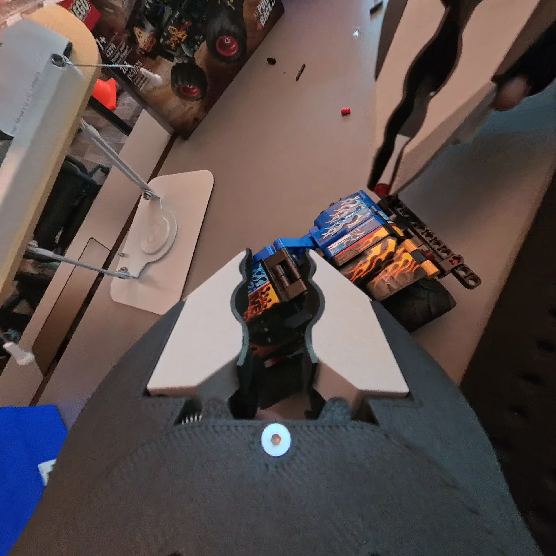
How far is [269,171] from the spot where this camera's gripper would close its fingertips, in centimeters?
19.9

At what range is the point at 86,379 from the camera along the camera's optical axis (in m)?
0.36

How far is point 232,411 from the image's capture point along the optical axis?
19.4 centimetres

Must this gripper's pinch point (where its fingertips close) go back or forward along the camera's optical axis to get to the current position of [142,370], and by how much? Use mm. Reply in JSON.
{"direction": "back", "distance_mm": 84}

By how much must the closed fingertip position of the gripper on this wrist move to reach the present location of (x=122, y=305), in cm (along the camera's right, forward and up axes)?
(-24.8, 22.0, -6.0)

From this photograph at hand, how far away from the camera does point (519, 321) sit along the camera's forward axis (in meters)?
0.15

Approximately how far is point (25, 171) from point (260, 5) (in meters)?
0.41

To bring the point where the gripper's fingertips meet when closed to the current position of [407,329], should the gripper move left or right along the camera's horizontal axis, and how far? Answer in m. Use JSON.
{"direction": "right", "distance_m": 0.086}

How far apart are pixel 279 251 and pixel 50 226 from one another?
58.53 inches

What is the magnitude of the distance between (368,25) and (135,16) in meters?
0.29

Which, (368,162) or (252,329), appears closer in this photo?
(252,329)

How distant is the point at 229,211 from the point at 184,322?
0.26 m

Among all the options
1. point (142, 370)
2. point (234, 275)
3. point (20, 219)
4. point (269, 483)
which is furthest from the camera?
point (20, 219)

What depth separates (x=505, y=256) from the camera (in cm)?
17.8

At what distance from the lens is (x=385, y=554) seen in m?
0.04

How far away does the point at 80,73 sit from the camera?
0.751ft

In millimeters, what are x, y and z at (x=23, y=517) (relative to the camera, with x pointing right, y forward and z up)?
(-255, 234, -240)

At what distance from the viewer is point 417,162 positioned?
138 mm

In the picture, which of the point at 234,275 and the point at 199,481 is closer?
the point at 199,481

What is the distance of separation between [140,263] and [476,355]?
1.364ft

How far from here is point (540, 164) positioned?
18.3 cm

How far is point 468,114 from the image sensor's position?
121 mm

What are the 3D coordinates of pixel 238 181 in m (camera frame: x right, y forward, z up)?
(-0.056, 0.328, 0.136)

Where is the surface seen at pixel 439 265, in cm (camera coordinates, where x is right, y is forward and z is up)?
(9.8, 14.2, 0.8)

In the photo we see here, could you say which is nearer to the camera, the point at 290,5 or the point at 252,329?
the point at 252,329

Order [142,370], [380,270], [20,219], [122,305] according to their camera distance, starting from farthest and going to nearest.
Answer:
1. [122,305]
2. [20,219]
3. [380,270]
4. [142,370]

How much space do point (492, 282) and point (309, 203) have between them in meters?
0.18
